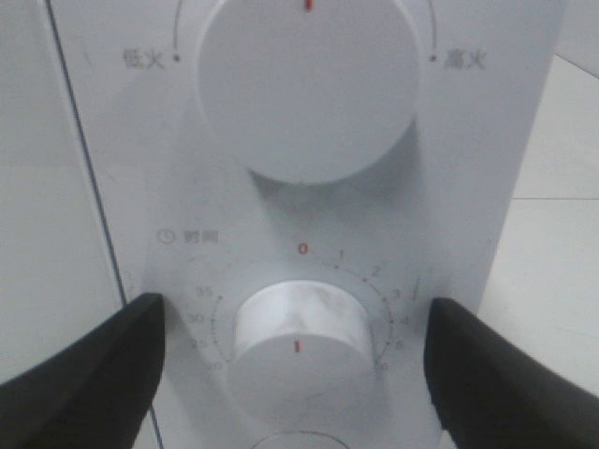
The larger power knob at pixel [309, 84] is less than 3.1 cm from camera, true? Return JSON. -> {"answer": false}
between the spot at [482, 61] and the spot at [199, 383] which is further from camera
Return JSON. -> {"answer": "spot at [199, 383]"}
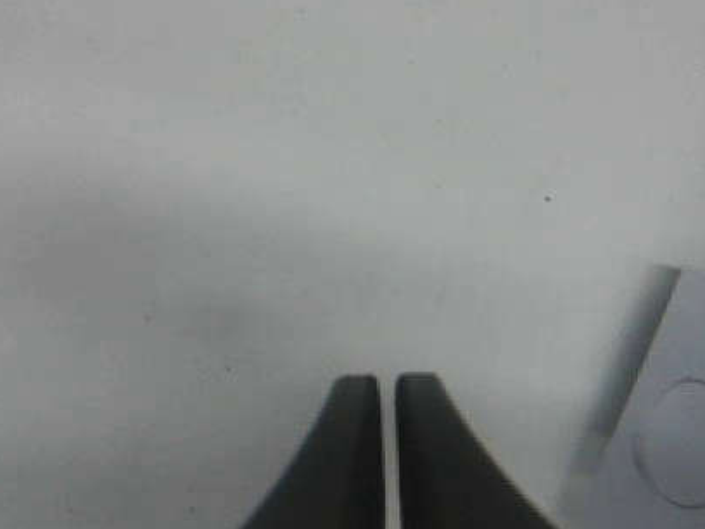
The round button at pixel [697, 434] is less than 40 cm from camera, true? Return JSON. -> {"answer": true}
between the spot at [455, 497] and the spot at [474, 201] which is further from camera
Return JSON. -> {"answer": "spot at [474, 201]"}
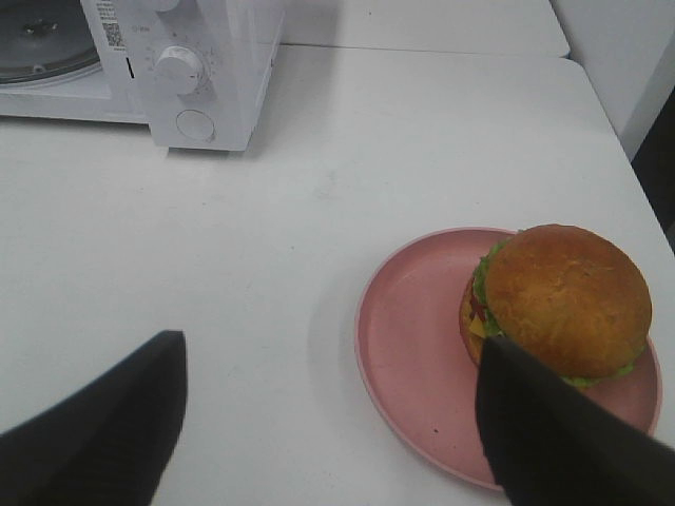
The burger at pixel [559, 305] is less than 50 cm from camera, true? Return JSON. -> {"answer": true}
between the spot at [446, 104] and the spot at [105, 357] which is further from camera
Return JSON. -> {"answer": "spot at [446, 104]"}
